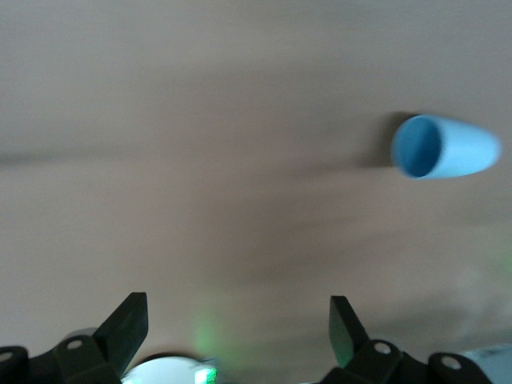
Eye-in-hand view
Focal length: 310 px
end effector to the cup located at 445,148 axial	18.7 centimeters.
